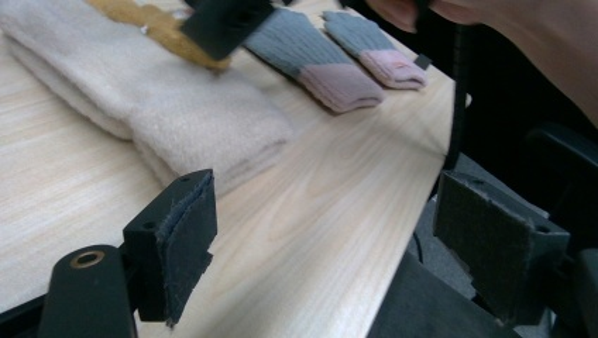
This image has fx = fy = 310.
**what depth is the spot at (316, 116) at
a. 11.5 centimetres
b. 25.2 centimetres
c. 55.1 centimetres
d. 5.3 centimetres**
b. 25.2 centimetres

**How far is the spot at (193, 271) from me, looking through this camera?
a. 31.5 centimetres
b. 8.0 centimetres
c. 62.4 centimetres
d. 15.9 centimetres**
b. 8.0 centimetres

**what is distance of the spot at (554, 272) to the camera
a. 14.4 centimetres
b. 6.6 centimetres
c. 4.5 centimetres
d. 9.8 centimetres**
b. 6.6 centimetres

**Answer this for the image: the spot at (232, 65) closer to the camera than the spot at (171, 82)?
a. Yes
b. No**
b. No

